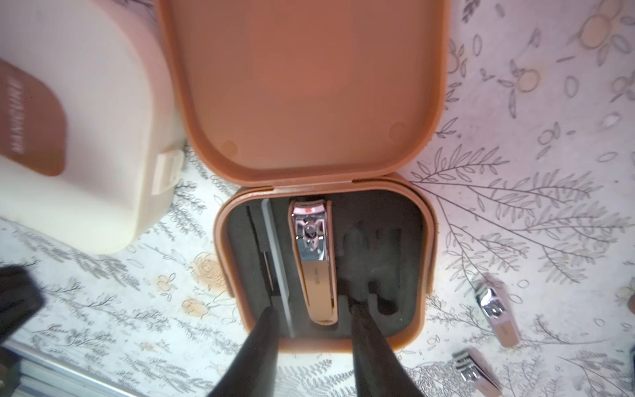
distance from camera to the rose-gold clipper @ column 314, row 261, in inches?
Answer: approx. 4.4 inches
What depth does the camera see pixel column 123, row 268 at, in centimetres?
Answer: approx. 15.5 centimetres
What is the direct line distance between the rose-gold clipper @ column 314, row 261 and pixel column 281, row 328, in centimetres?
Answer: approx. 5.4 centimetres
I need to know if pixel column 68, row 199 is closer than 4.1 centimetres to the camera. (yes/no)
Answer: no
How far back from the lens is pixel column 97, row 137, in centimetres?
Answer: approx. 9.0 centimetres
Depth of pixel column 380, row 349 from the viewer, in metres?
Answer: approx. 0.070 metres
